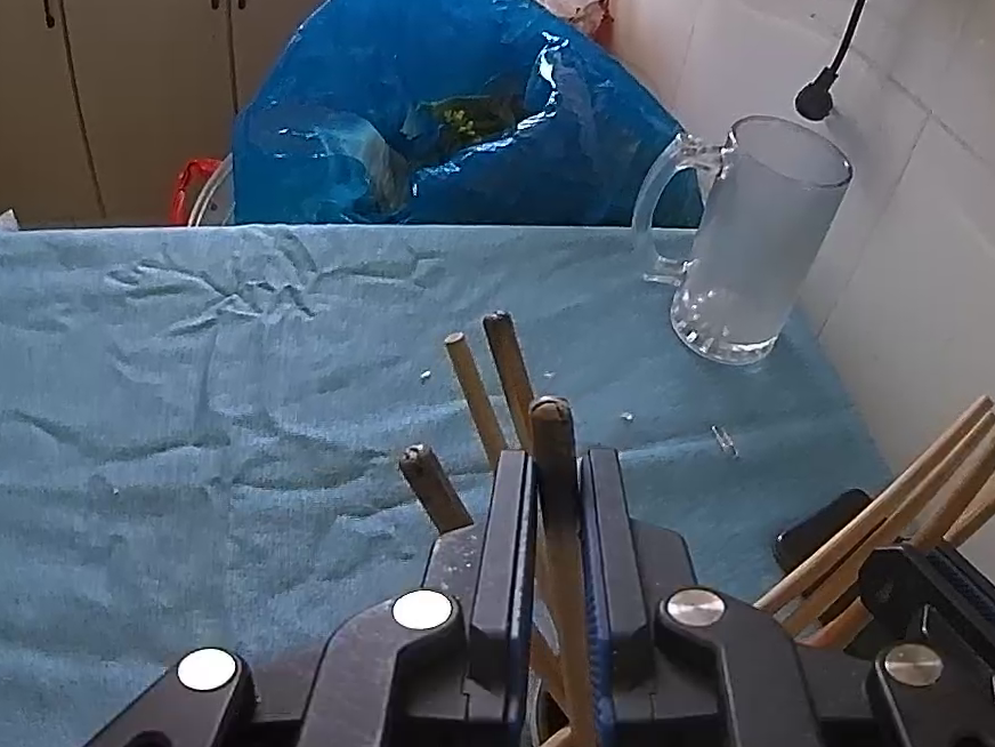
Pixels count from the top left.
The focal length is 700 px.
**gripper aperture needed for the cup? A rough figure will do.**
It measures about 0.12 meters.

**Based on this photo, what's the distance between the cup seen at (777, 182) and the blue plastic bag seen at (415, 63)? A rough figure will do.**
I get 0.46 meters.

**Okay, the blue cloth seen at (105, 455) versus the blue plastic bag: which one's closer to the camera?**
The blue cloth sits closer.

